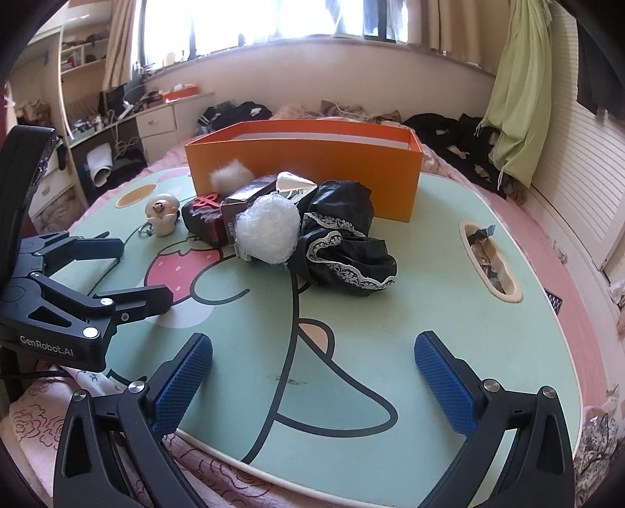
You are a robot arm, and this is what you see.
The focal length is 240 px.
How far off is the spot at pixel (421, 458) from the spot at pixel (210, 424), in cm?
My estimate is 10.1 cm.

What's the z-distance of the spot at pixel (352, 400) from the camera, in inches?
It's roughly 4.1 in from the lens.

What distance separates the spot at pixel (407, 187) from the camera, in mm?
Roughly 189 mm.

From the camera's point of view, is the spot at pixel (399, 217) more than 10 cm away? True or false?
True

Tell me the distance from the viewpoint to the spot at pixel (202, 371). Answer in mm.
About 97 mm.

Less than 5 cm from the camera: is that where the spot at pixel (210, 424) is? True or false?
False

